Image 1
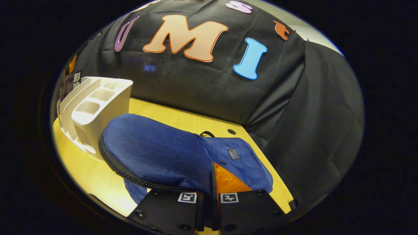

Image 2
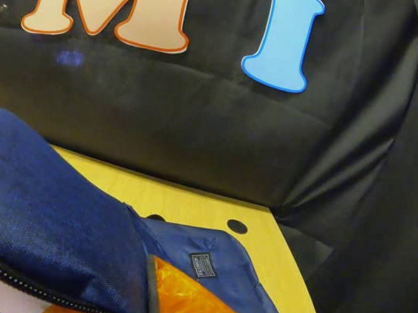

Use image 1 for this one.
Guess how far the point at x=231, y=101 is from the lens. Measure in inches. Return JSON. {"value_in": 23.4}
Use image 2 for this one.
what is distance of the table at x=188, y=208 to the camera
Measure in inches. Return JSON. {"value_in": 21.2}
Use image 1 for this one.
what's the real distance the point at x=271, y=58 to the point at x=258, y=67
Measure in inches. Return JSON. {"value_in": 5.9}
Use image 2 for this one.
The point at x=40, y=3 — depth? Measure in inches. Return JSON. {"value_in": 13.2}
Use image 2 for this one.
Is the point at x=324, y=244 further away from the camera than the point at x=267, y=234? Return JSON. {"value": true}
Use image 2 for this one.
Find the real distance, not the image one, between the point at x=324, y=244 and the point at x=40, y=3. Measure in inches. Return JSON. {"value_in": 43.9}
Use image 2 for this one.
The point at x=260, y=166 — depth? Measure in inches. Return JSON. {"value_in": 23.6}
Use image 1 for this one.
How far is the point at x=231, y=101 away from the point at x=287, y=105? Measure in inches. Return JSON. {"value_in": 20.4}
